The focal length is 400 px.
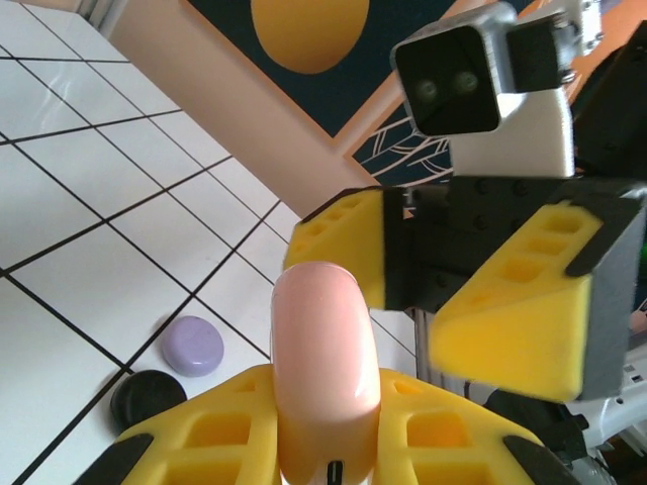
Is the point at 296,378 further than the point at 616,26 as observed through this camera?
No

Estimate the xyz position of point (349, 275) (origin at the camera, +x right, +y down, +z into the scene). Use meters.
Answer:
(0.006, 0.007, 0.088)

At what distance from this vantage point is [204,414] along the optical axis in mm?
70

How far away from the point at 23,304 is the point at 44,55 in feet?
1.13

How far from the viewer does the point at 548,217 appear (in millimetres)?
121

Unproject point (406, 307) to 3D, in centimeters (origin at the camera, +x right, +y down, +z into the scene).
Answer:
(4.4, 3.2, 20.5)

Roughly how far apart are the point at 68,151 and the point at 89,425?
0.860 ft

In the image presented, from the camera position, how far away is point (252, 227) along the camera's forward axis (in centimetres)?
51.5

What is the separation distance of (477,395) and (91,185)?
491mm

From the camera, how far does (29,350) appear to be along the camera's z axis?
0.792 feet

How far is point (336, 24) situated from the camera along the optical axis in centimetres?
58.9

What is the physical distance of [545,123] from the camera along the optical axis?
0.469ft

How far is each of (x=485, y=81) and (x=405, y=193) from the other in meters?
0.07

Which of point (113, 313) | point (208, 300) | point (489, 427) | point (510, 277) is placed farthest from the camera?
point (208, 300)

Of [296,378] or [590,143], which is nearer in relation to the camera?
[296,378]

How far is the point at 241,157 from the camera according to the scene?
687 millimetres

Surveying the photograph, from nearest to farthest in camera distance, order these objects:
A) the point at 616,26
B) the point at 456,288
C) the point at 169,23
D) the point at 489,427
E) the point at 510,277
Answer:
the point at 489,427
the point at 510,277
the point at 456,288
the point at 616,26
the point at 169,23

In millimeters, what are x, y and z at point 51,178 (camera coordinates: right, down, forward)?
(-233, -57, 342)

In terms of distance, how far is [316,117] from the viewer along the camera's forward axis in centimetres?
64.5

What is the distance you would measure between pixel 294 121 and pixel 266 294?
0.33m

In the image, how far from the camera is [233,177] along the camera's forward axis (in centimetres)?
56.9

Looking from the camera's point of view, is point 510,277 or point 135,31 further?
point 135,31
